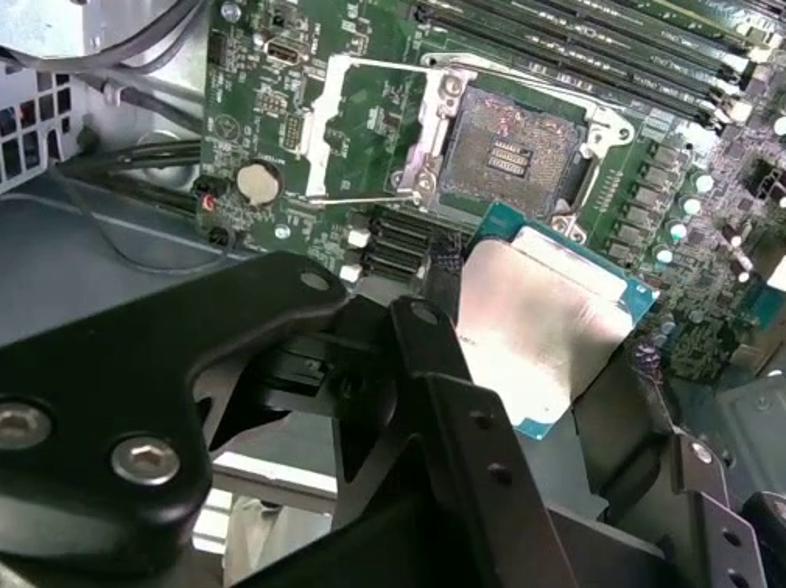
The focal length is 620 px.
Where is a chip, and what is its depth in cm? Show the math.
Position in the image: (509, 156)
Edges: (452, 139), (566, 172)
Size in the image = sqrt((566 - 452)**2 + (172 - 139)**2) = 119 px
True size ~ 5.6 cm
Distance = focal length * true size / size in the image = 620 * 5.6 / 119 = 29.2 cm
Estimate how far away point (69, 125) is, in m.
0.294
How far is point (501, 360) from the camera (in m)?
0.151
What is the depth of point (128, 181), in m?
0.322
